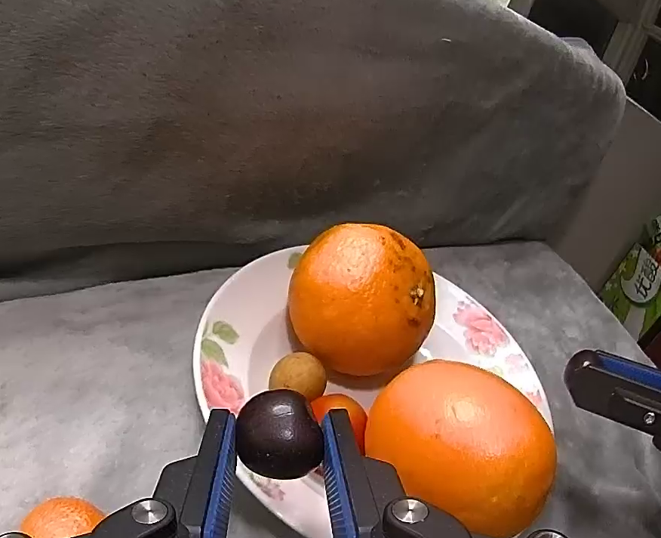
Next, the distance between pixel (170,307) and pixel (604,7).
[1] 60.0 centimeters
[2] 343.5 centimeters
[3] 107.4 centimeters
[4] 192.1 centimeters
[4] 192.1 centimeters
If you measured straight from pixel (266,319) to pixel (191,85) with a ruler, what would you get?
[1] 11.4 centimeters
[2] 6.8 centimeters
[1] 11.4 centimeters
How do pixel (170,307) and pixel (604,7) compare, which is closer to the camera?
[1] pixel (170,307)
[2] pixel (604,7)
[1] pixel (170,307)
